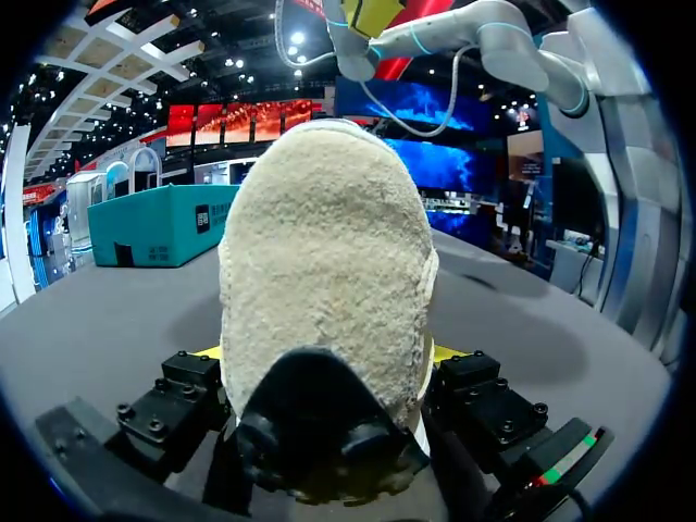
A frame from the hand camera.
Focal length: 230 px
the surface at (219, 144) range from camera: 4.36 m
the surface at (476, 169) depth (from camera): 2.38 m
direct distance the surface at (496, 125)–the surface at (396, 268): 4.84 m
the surface at (396, 268) depth estimate: 0.06 m
Euclidean distance the surface at (476, 169) to the surface at (381, 228): 3.09 m
